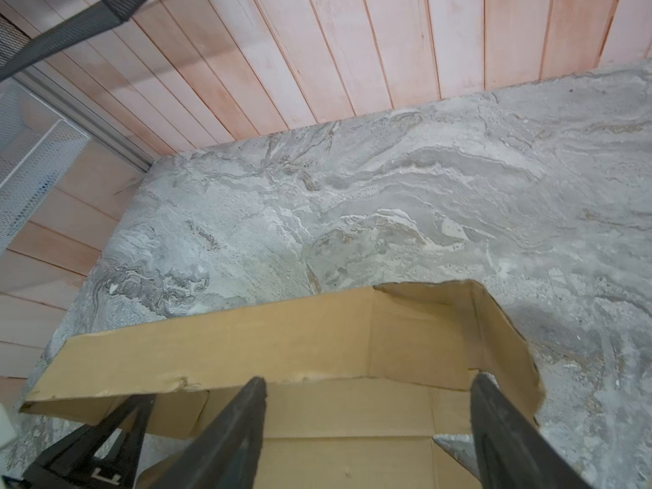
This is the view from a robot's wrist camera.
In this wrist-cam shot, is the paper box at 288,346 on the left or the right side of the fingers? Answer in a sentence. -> The paper box at 288,346 lies to the gripper's left.
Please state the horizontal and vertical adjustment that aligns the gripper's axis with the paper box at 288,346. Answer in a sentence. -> Aligning the claw with the paper box at 288,346 in the gripper's own frame takes 1.6 inches left and 1.3 inches down.
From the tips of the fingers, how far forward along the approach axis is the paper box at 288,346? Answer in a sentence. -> The gripper's remaining advance to be level with the paper box at 288,346 is 1.9 inches.
